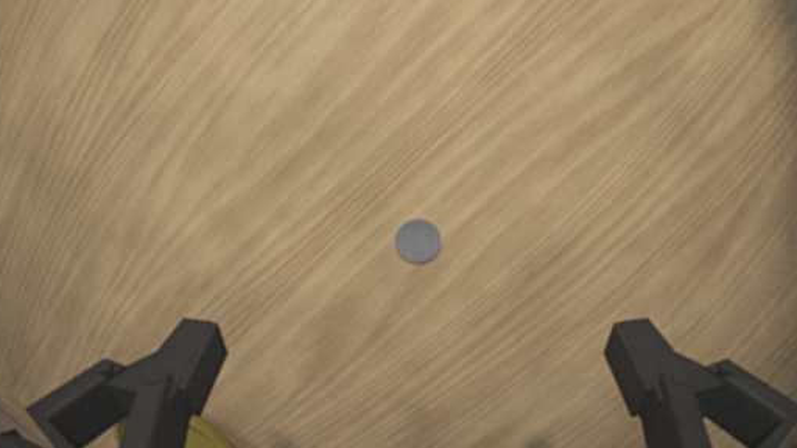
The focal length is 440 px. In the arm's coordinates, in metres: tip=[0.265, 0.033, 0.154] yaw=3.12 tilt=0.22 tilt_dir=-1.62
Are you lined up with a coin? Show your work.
Coin: at (417, 240)
Where the gripper would land: (414, 238)
Error right in the image ≈ 0.001 m
Error up in the image ≈ 0.000 m
Image right, in the arm's axes = (cos(yaw), sin(yaw)) = (cos(3.12), sin(3.12)) = (-1.000, 0.022)
Image up, in the arm's axes = (-sin(yaw), cos(yaw)) = (-0.022, -1.000)
Move = error right × image right + error up × image up = 0.001 × (-1.000, 0.022) + 0.000 × (-0.022, -1.000) = (-0.001, 0.000) m
Goal = tip + move = (0.265, 0.033) + (-0.001, 0.000) = (0.264, 0.033) m
Length of the move = √((-0.001)² + 0.000²) = 0.001 m
Lined up (within 0.02 m)? 0.001 < 0.02, so yes
